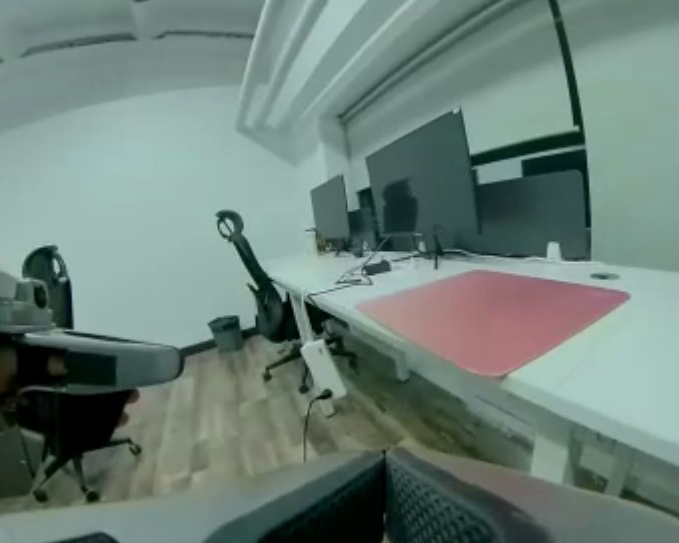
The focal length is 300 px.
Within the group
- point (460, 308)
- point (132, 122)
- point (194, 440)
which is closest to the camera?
point (460, 308)

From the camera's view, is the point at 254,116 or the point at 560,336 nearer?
the point at 560,336

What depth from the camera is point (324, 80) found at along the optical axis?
2009mm

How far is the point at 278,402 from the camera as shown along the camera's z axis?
1.731m

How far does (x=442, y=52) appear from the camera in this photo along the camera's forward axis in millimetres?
1278

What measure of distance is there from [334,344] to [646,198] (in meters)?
1.995

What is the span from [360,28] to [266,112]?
1.317 metres

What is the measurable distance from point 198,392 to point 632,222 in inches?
101.21

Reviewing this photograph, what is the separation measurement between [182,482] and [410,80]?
2.348m

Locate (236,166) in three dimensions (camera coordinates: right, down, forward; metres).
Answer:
(-0.982, -0.989, 2.815)

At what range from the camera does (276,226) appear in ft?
9.735

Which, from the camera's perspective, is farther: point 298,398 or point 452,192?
point 298,398

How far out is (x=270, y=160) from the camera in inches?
114.69

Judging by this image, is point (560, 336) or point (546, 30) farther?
point (546, 30)

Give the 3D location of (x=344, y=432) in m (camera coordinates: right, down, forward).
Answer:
(0.006, 0.765, 1.336)

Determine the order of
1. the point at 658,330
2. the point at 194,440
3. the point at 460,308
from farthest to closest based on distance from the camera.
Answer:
1. the point at 194,440
2. the point at 460,308
3. the point at 658,330

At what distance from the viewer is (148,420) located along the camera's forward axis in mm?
1745

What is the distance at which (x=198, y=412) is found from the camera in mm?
1763

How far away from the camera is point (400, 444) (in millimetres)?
1171

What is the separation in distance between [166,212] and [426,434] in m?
2.727

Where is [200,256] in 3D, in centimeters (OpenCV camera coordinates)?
(-128.3, -14.8, 275.8)

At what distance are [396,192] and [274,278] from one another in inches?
30.10

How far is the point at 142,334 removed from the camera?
260.9 cm
